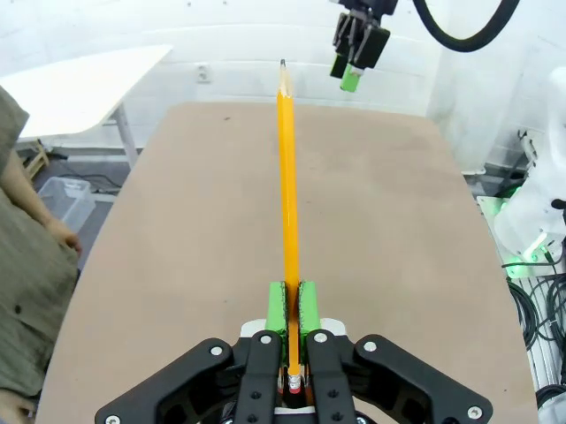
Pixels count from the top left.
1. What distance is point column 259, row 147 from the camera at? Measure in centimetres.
About 55.1 cm.
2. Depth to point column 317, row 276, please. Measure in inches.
About 15.1 in.
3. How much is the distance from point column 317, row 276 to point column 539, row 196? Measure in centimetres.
About 48.4 cm.
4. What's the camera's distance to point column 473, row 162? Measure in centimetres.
About 167.6 cm.
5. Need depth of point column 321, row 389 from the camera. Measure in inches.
About 3.1 in.
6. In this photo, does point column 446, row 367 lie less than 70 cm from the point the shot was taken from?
Yes.
